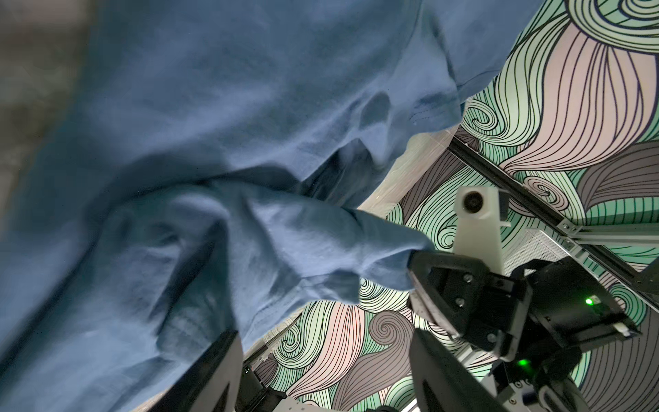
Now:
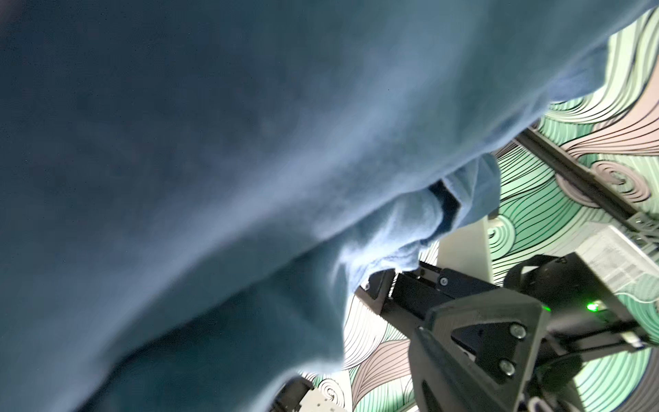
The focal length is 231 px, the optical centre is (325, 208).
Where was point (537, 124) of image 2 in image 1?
[478, 147]
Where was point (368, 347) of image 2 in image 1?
[346, 363]
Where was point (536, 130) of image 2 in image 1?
[478, 152]
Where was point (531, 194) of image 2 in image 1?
hidden
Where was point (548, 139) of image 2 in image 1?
[488, 159]
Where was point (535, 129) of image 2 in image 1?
[477, 151]
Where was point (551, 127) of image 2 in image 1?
[488, 149]
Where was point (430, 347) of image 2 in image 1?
on the gripper
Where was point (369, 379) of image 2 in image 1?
[349, 396]
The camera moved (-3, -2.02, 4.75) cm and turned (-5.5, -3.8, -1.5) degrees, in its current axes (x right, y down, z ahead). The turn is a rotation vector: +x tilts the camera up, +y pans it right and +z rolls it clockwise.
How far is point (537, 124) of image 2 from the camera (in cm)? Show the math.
Match in image 1: (478, 147)
Lens distortion: small
Without the rotation = (478, 147) rotated by (5.5, 3.8, 1.5) degrees = (508, 123)
Disparity in x = 508 − 537 = -29 px
Pixels from centre = 508 − 325 = 183 px
Depth = (focal length × move right − pixels from centre × move ahead) ÷ disparity = (231 × (-3) − 183 × 4.75) ÷ (-29) = (-693 − 869.25) ÷ (-29) = -1562.25 ÷ (-29) = 53.9 cm
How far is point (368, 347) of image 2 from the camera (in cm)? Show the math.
Match in image 1: (346, 363)
Lens distortion: small, but non-square pixels can throw off triangulation
Depth ≈ 76.9 cm
